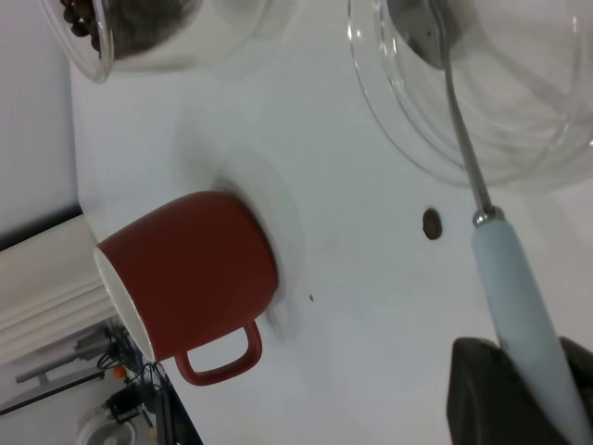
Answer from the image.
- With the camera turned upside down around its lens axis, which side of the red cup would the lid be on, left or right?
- Left
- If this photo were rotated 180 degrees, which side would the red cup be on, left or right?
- Right
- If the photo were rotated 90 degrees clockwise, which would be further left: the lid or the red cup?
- The red cup
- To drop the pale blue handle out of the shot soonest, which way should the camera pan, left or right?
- Left
